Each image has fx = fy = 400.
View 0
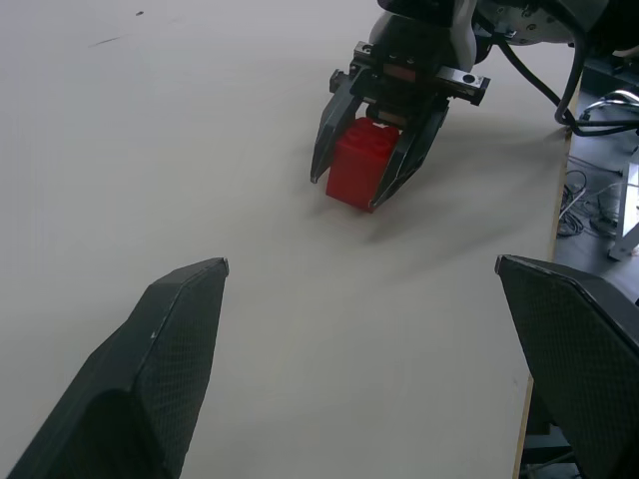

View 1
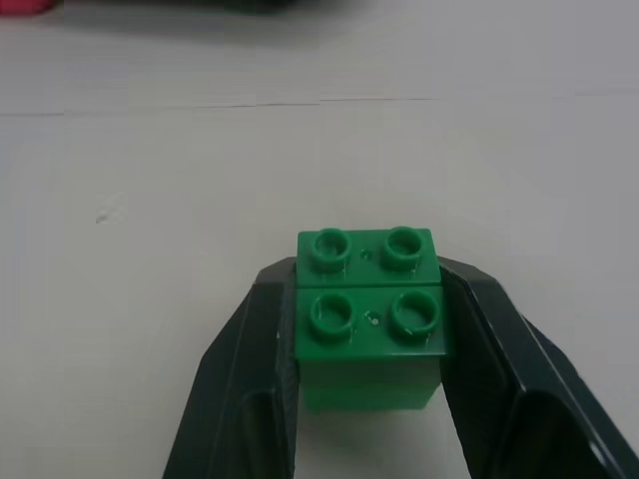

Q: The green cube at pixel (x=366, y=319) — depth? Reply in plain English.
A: The green cube at pixel (x=366, y=319) sits 7.8 centimetres from the camera.
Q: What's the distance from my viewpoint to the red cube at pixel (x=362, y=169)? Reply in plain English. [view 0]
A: The depth of the red cube at pixel (x=362, y=169) is 21.4 centimetres.
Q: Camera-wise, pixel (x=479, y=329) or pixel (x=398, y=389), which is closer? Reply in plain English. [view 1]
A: Of pixel (x=479, y=329) and pixel (x=398, y=389), the lower depth value goes to pixel (x=479, y=329).
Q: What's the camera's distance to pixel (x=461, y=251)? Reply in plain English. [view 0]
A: The depth of pixel (x=461, y=251) is 21.2 centimetres.
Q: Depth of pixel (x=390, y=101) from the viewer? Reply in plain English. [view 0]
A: Pixel (x=390, y=101) lies at roughly 22.3 centimetres from the camera.
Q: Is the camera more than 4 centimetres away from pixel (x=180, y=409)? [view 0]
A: Yes
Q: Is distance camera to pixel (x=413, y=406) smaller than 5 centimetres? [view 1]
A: No
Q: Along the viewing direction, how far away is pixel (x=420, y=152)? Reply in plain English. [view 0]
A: Along the camera's viewing axis, pixel (x=420, y=152) is 21.2 centimetres out.
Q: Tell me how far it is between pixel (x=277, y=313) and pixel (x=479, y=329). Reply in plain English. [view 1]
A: The distance separating pixel (x=277, y=313) and pixel (x=479, y=329) is roughly 3.5 centimetres.
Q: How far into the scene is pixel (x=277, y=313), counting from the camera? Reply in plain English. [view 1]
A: Pixel (x=277, y=313) has a depth from the camera of 6.9 centimetres.
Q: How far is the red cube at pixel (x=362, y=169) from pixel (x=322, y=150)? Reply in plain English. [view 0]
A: In the real scene, the red cube at pixel (x=362, y=169) and pixel (x=322, y=150) are separated by 2.4 centimetres, point to point.
